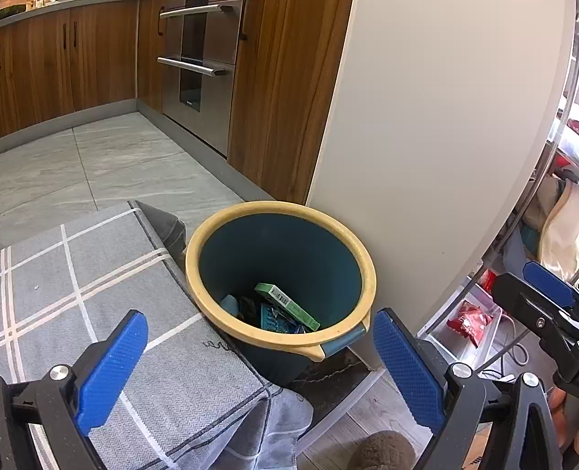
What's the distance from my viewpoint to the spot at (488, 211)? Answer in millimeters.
Approx. 293 mm.
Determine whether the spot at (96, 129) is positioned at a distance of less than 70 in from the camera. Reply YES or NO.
YES.
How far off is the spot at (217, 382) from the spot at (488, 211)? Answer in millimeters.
Approx. 378 mm.
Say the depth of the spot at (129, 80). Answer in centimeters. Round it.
Approx. 130 cm.
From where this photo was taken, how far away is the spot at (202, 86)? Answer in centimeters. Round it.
Approx. 85 cm.
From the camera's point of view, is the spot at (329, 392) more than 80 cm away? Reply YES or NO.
NO.
